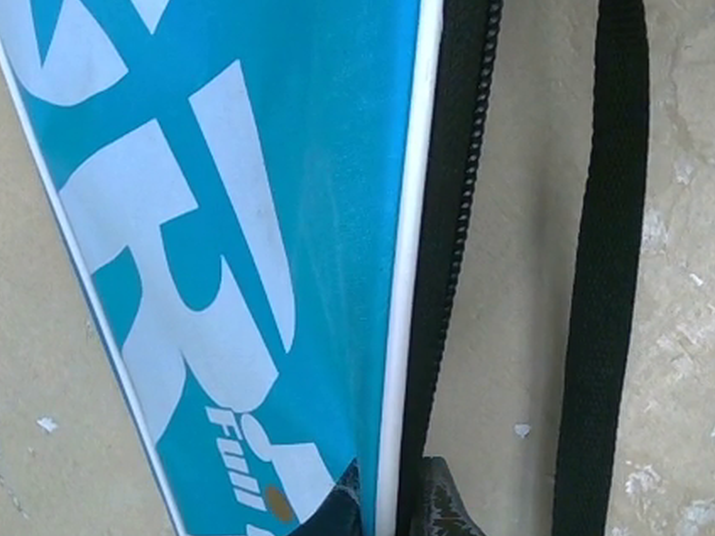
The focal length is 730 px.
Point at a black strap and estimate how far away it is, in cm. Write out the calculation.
Pixel: (611, 225)
Endpoints: (574, 277), (637, 282)
Apparent size = sqrt((637 - 574)^2 + (282 - 277)^2) = 63 px
Actual size: about 2.2 cm
Distance from the camera = focal length * actual size / apparent size = 730 * 2.2 / 63 = 25.5 cm
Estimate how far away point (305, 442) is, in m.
0.19
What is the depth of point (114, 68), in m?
0.20
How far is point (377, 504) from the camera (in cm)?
11.0
